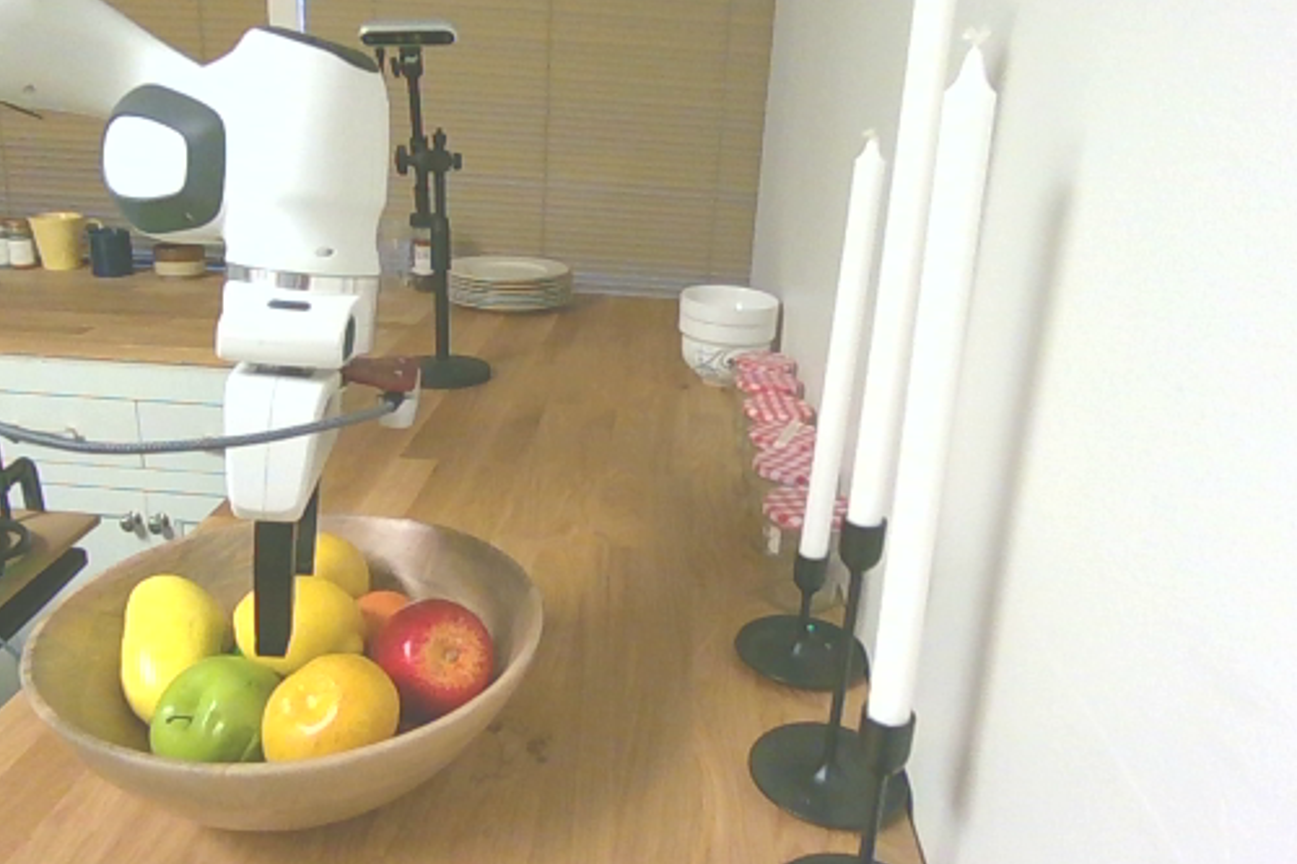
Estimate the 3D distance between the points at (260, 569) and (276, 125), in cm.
24.3
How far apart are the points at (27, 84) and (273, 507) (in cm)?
38.6
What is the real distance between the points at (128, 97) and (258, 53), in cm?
9.0
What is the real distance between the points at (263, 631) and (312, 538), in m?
0.092
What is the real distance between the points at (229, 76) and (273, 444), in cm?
20.7
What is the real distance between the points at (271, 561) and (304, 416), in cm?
10.3
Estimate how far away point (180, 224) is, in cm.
57.1
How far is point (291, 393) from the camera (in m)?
0.515
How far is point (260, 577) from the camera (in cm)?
57.0
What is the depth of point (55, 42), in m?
0.677
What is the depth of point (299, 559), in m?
0.665
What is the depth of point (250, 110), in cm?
54.1
